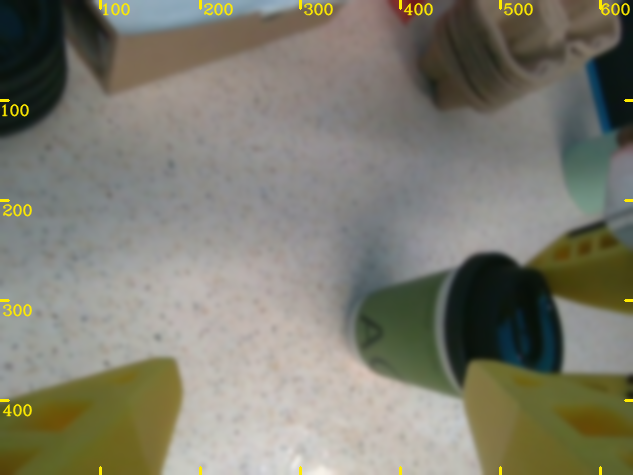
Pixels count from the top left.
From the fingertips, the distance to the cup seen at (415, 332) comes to 5.3 inches.
